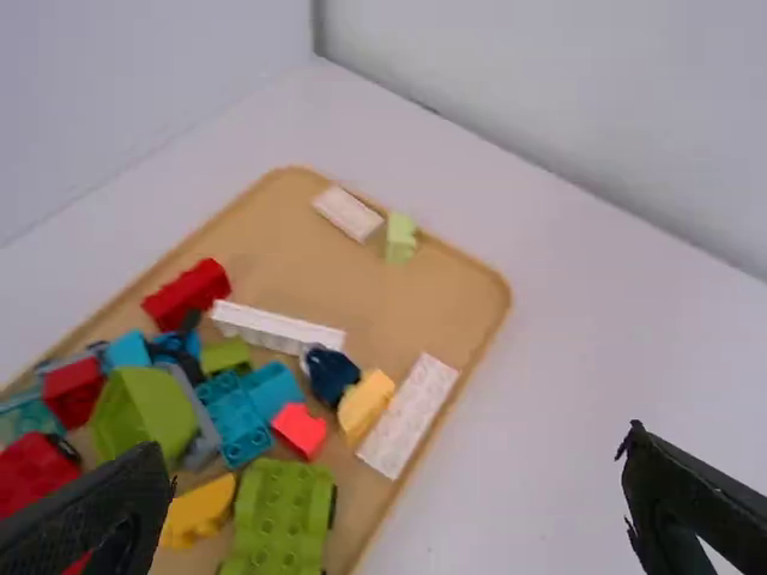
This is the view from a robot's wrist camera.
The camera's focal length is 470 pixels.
Q: If the photo were rotated 180 degrees, which side of the pale green block @ <402, 237> would the long white brick @ <277, 327> be on, left or right?
A: Right
Q: Of the yellow curved block @ <200, 509> or the yellow brick @ <366, 406>, which one would someone be wrong to call the one on the left in this photo?
A: The yellow brick
Q: Setting something down next to the pale green block @ <402, 237> but not between the pale green block @ <402, 237> and the yellow curved block @ <200, 509>, which side of the pale green block @ <402, 237> should it go, right or left?
A: Right
Q: For a loop over y counting up from 0 in top-left-origin pixel coordinates, which is reached first, the pale green block @ <402, 237> or the long white brick @ <277, 327>?
A: The pale green block
